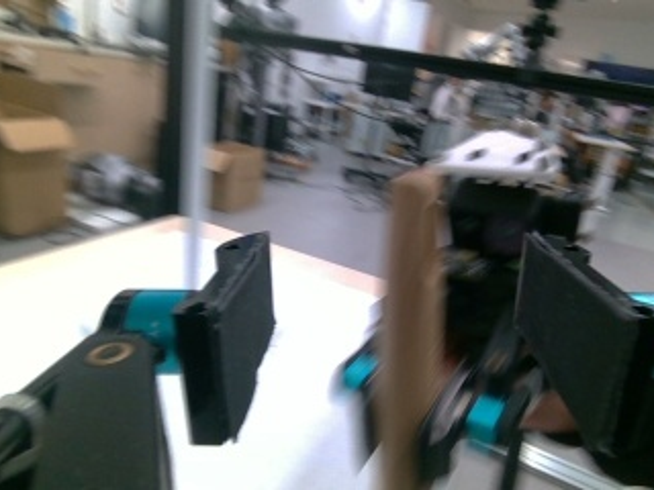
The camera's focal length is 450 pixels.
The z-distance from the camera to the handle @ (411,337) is 13 centimetres.
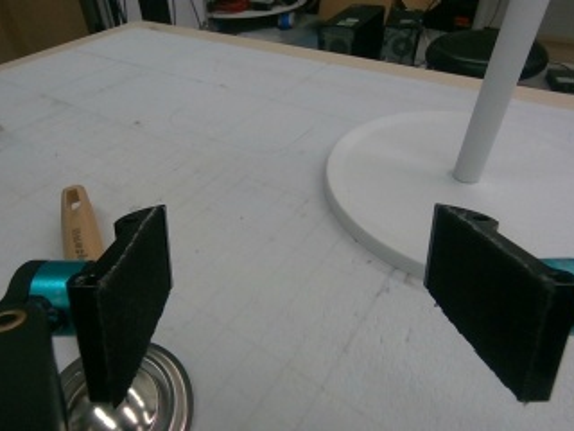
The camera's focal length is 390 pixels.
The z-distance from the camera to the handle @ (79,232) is 24 centimetres.
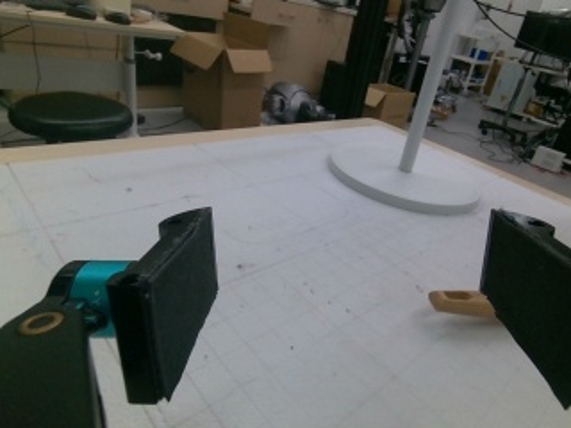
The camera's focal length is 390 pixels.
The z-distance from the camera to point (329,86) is 327 centimetres.
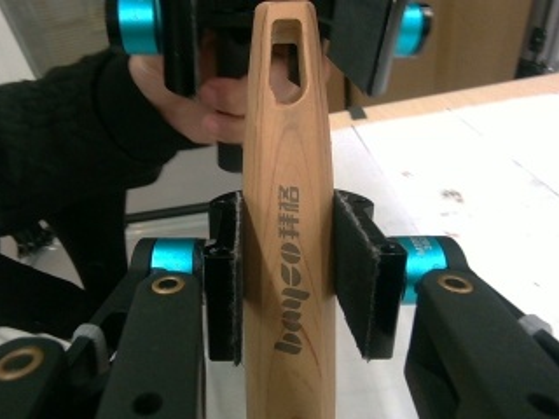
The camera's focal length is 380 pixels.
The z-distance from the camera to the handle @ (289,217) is 9 centimetres.
